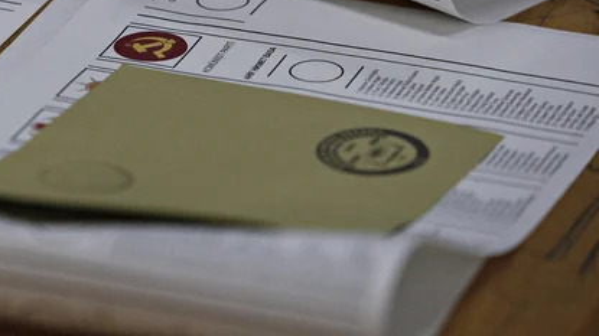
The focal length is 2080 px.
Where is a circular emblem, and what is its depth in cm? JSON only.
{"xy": [373, 152], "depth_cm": 67.8}
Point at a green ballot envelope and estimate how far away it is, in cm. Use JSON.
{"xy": [237, 157], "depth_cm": 67.1}
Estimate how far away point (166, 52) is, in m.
0.738
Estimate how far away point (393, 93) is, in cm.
71.4
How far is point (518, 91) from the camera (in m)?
0.715
